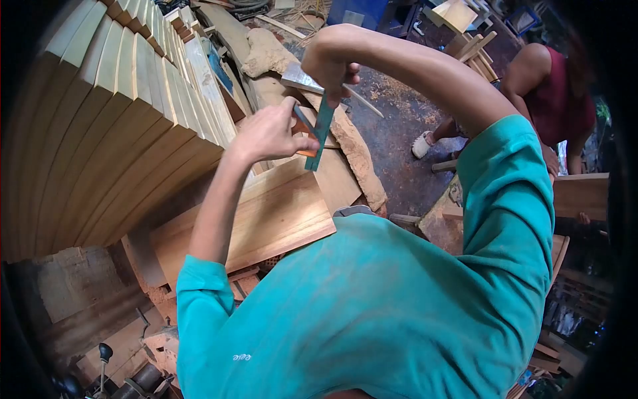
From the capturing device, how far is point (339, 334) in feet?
0.71

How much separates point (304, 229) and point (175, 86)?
0.42 meters

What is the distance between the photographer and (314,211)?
47.4 centimetres

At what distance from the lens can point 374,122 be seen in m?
1.34

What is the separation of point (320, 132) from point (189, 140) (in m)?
0.24

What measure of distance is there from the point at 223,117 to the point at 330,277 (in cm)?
49.5

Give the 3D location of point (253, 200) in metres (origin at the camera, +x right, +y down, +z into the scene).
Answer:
(-0.135, -0.020, 0.474)

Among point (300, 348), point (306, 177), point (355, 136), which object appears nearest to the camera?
point (300, 348)

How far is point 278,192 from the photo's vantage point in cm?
47.5

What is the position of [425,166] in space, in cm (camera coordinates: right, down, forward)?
(86.5, -32.9, 135.5)

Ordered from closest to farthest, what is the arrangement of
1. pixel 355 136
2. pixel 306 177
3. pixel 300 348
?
pixel 300 348 → pixel 306 177 → pixel 355 136

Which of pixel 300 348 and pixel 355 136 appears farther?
pixel 355 136

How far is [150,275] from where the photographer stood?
507mm

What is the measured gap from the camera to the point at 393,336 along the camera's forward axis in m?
0.18

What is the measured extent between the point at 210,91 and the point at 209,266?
1.706 ft

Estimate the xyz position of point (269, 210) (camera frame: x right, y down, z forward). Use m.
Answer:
(-0.097, 0.002, 0.476)

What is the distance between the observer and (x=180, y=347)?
205 mm

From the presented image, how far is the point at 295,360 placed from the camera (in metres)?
0.19

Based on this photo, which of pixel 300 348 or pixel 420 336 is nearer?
pixel 420 336

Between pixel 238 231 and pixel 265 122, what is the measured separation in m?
0.30

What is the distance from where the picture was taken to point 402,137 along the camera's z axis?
1339 millimetres

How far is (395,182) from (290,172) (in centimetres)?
109.5

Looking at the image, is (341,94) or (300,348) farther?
(341,94)
